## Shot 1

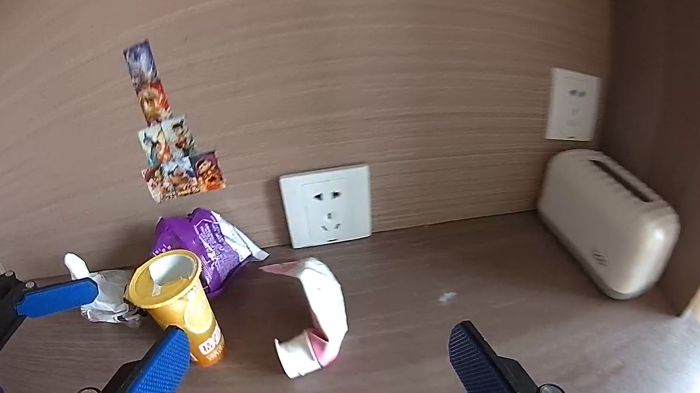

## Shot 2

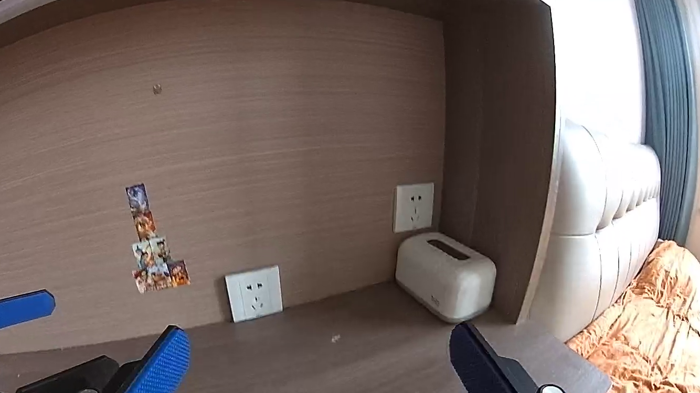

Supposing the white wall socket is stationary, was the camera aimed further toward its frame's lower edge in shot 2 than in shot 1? No
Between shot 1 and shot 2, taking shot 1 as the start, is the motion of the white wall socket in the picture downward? Yes
